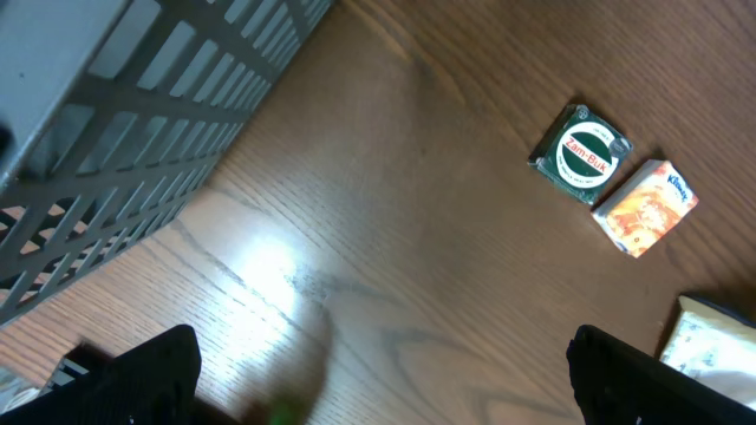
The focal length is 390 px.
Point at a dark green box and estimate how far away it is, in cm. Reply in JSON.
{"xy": [579, 155], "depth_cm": 32.7}
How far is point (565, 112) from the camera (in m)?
0.345
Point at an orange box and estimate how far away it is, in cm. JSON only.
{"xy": [646, 207], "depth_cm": 33.0}
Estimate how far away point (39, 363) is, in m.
0.357
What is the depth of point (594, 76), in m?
0.342
